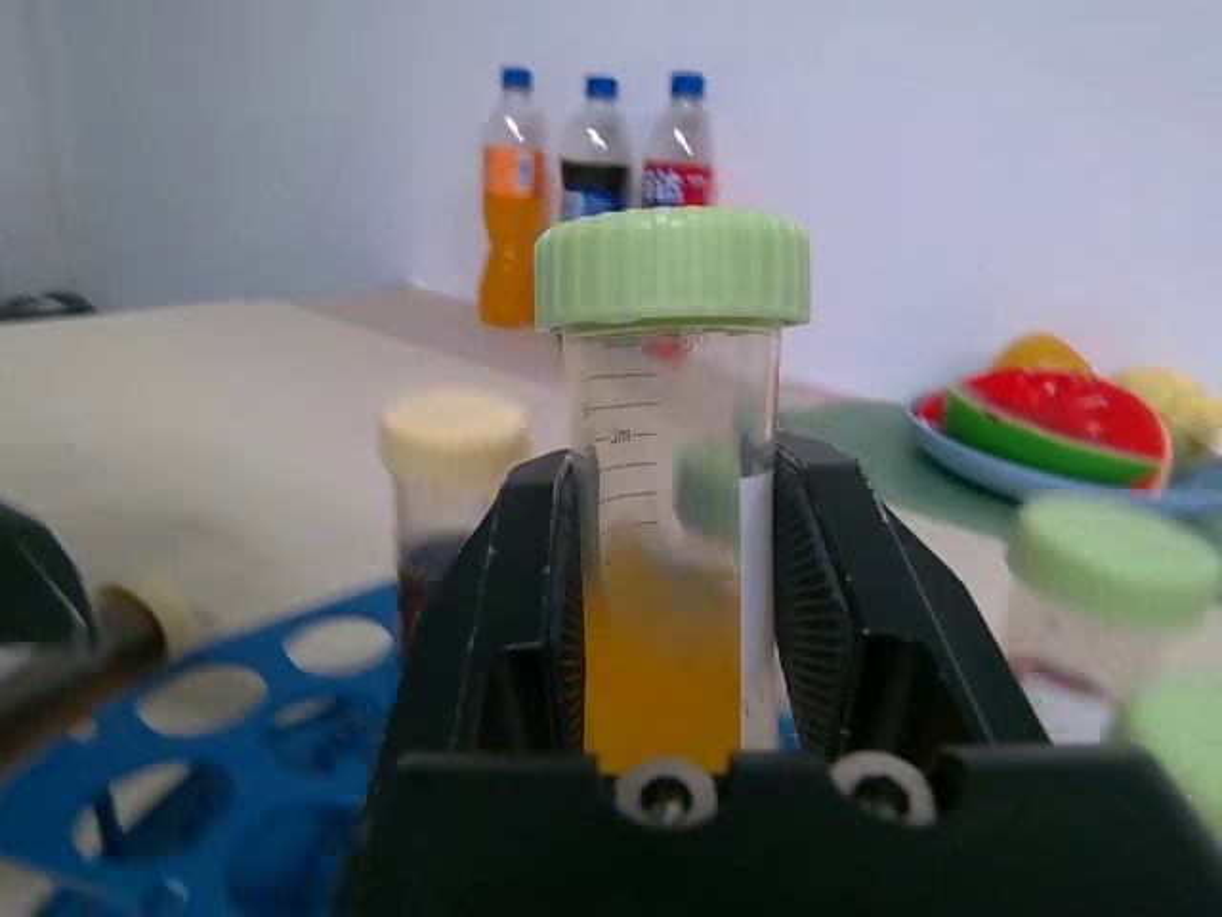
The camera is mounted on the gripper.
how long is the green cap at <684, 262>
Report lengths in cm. 3.4 cm or so.
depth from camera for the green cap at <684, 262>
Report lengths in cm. Depth: 8.4 cm.
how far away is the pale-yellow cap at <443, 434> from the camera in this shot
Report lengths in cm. Looks like 16.4 cm.
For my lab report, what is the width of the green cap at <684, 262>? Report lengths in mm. I'd put it at 13 mm.
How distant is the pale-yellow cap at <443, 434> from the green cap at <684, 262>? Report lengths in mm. That's roughly 93 mm.
